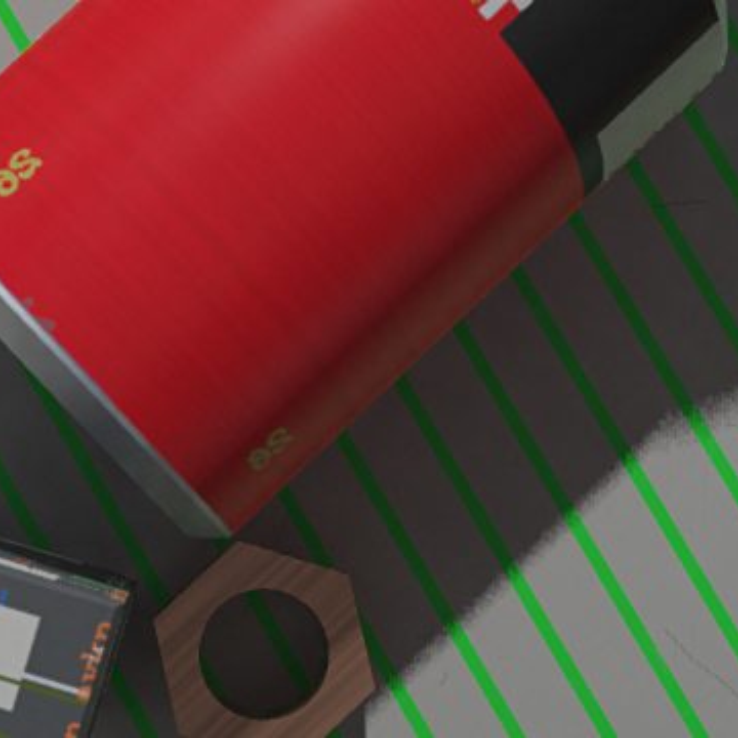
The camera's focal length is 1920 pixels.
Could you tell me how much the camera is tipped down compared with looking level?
83°
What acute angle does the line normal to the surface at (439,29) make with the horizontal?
79°
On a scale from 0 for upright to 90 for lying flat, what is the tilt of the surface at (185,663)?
90°
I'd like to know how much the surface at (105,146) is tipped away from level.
20°
